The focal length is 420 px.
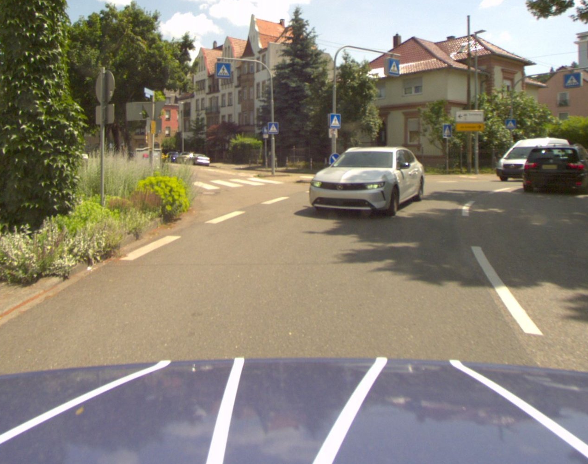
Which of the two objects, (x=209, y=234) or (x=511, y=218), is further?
(x=511, y=218)

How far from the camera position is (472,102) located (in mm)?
31923

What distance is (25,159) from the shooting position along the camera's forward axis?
16.5ft

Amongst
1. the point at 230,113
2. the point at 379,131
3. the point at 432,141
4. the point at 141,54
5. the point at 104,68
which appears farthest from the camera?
the point at 230,113

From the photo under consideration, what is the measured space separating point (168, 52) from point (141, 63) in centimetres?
186

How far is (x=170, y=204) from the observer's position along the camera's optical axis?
832 cm

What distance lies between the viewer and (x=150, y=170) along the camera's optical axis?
30.2ft

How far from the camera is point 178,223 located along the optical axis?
9.09 meters

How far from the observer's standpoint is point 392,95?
33.5 metres

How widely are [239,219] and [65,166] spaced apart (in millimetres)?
4490

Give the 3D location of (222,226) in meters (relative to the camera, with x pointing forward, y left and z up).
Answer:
(8.74, 1.51, 0.12)

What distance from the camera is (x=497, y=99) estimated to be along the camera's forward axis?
31.4 m

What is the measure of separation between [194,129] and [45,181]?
56.8 m

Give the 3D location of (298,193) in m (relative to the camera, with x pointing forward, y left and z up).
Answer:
(14.14, -0.09, 1.31)

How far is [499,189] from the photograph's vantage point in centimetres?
1653

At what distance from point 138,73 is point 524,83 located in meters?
30.9

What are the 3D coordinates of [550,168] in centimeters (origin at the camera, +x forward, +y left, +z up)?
(1424, -796, 211)

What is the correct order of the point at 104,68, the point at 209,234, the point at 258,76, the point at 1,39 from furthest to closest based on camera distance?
the point at 258,76, the point at 104,68, the point at 209,234, the point at 1,39

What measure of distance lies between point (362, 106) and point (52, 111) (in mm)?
26791

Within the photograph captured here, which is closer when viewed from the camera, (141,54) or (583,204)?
(583,204)

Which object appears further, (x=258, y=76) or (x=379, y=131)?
(x=258, y=76)

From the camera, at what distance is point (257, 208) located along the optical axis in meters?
10.9

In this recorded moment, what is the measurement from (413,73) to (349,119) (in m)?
7.04
